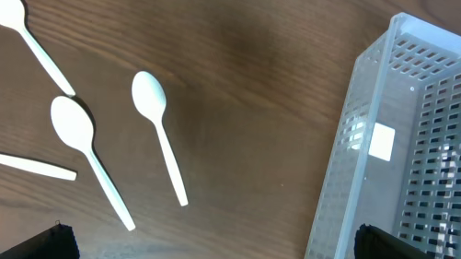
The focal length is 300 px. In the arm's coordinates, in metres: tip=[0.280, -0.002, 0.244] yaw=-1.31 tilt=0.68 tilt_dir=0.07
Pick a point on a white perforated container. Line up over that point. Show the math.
White perforated container: at (400, 185)
Going straight down, the gripper lands at: (176, 210)
Gap right in the image ≈ 0.288 m
Gap up in the image ≈ 0.032 m
Image right, in the arm's axes = (cos(yaw), sin(yaw)) = (cos(-1.31), sin(-1.31)) = (0.258, -0.966)
Image up, in the arm's axes = (-sin(yaw), cos(yaw)) = (0.966, 0.258)
Move = gap right * image right + gap up * image up = 0.288 * (0.258, -0.966) + 0.032 * (0.966, 0.258) = (0.105, -0.270) m
New position = tip + move = (0.280, -0.002) + (0.105, -0.270) = (0.385, -0.272) m
Distance to move = sqrt(0.105^2 + (-0.270)^2) = 0.290 m
Lined up to begin with (within 0.02 m)? 0.290 >= 0.02, so no
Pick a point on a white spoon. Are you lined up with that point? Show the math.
White spoon: at (149, 99)
Going straight down, the gripper lands at: (176, 210)
Gap right in the image ≈ -0.036 m
Gap up in the image ≈ 0.130 m
Image right, in the arm's axes = (cos(yaw), sin(yaw)) = (cos(-1.31), sin(-1.31)) = (0.258, -0.966)
Image up, in the arm's axes = (-sin(yaw), cos(yaw)) = (0.966, 0.258)
Move = gap right * image right + gap up * image up = -0.036 * (0.258, -0.966) + 0.130 * (0.966, 0.258) = (0.116, 0.068) m
New position = tip + move = (0.280, -0.002) + (0.116, 0.068) = (0.396, 0.066) m
Distance to move = sqrt(0.116^2 + 0.068^2) = 0.134 m
Lined up (within 0.02 m)? 0.134 >= 0.02, so no
